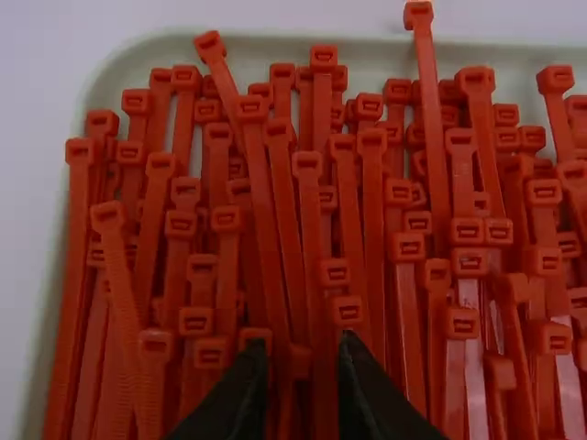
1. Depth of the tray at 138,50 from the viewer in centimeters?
12.9 cm
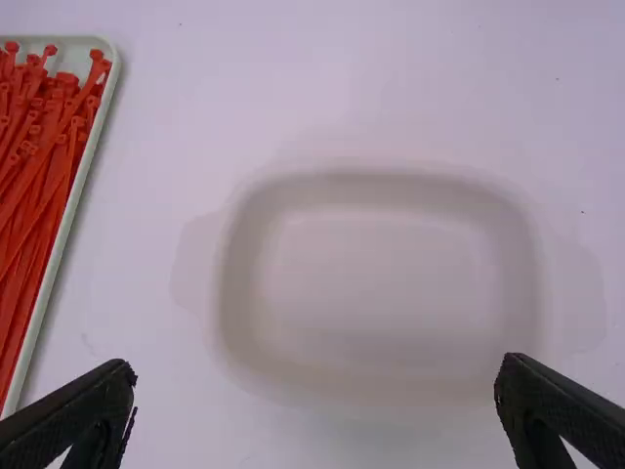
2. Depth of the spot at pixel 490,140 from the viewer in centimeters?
27.8 cm
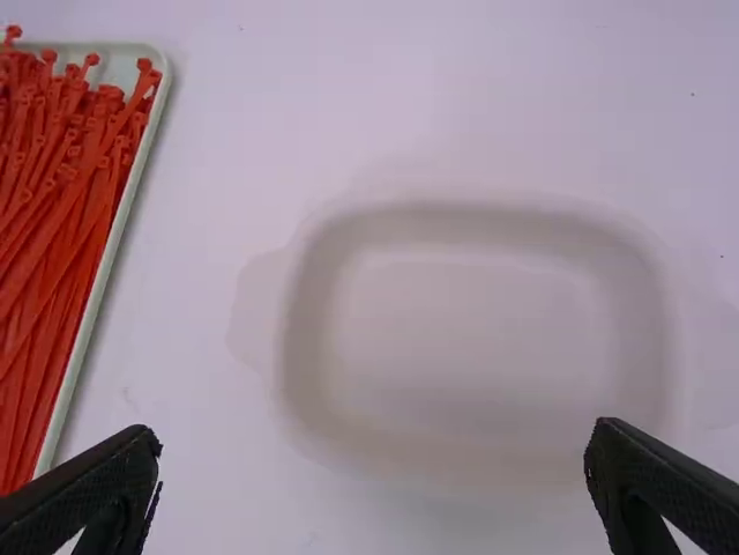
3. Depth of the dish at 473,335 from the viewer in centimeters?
25.0 cm
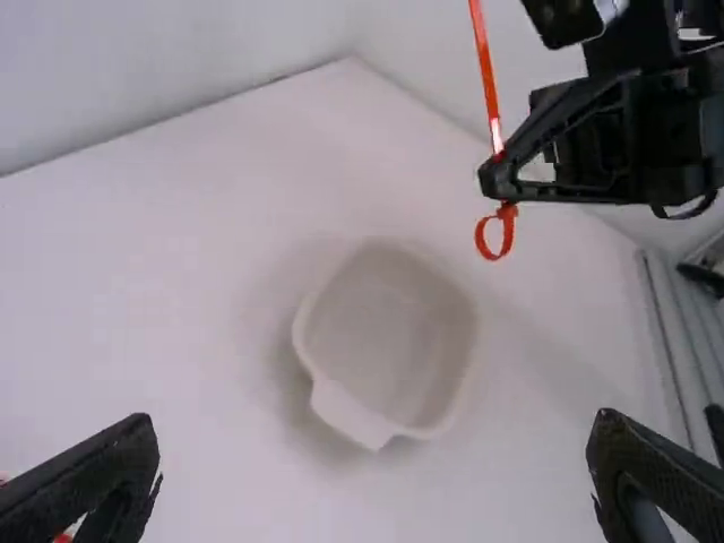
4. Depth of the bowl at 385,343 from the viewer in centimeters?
39.3 cm
